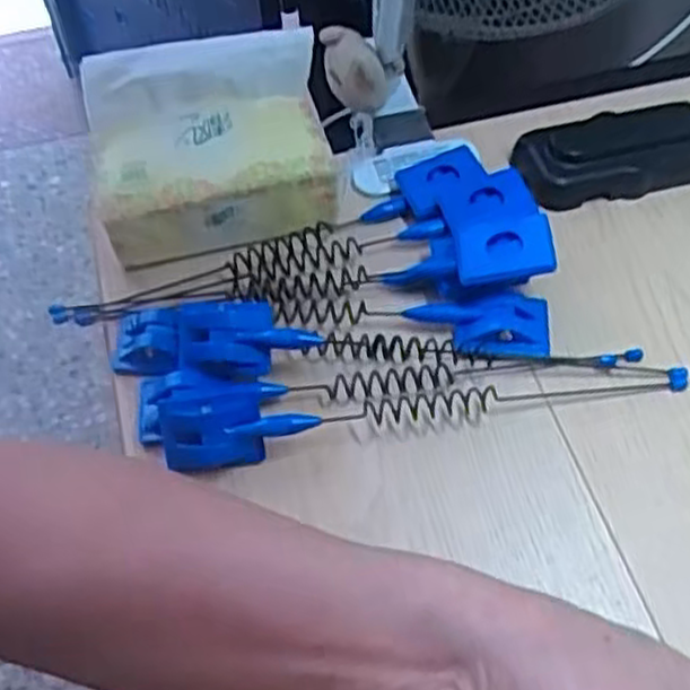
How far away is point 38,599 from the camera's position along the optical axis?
0.31 meters

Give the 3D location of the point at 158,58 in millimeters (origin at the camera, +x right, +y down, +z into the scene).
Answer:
(-91, -140, 417)

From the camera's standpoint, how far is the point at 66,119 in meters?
1.57

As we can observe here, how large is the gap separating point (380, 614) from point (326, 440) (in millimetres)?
124

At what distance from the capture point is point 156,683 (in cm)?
31.0

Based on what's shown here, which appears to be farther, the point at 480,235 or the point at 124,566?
the point at 480,235

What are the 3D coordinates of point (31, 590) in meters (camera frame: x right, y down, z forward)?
(-0.116, 0.090, 0.313)

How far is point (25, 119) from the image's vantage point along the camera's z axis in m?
1.55

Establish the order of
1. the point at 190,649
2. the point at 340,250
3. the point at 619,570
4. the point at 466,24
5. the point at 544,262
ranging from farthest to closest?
the point at 466,24
the point at 340,250
the point at 544,262
the point at 619,570
the point at 190,649

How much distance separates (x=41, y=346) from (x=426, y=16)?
0.81m

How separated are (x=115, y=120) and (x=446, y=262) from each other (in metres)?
0.18

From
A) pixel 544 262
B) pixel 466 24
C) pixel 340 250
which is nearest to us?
pixel 544 262

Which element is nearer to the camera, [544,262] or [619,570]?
[619,570]

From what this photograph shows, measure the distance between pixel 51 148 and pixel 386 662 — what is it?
1429 millimetres

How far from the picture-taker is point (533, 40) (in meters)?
0.76

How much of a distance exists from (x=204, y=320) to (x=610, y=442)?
0.631ft

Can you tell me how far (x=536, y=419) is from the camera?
15.48 inches

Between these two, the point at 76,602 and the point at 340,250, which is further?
the point at 340,250

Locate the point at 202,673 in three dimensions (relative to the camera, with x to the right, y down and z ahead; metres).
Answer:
(-0.050, 0.116, 0.300)

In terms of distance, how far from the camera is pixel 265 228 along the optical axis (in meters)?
0.45

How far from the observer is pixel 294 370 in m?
0.41

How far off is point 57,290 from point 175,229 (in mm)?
1006

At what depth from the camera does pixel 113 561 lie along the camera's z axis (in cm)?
30.6
